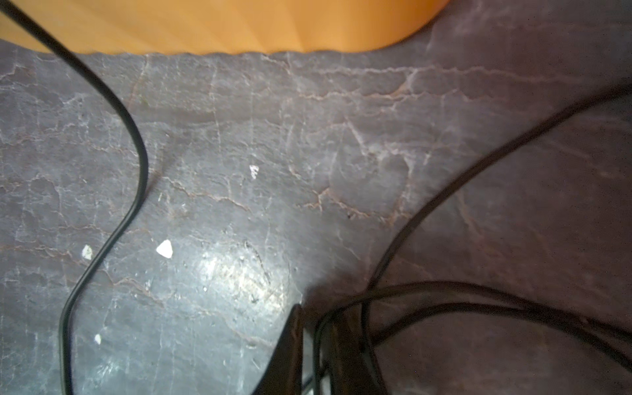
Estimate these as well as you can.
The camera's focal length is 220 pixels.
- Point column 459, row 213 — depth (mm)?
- 88 millimetres.
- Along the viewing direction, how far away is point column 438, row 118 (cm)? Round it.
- 9 centimetres.
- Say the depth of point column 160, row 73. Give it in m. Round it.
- 0.11 metres.
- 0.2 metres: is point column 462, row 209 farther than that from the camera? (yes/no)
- No.
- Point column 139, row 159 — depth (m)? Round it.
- 0.11 metres.
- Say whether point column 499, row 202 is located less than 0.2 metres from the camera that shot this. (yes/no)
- Yes.
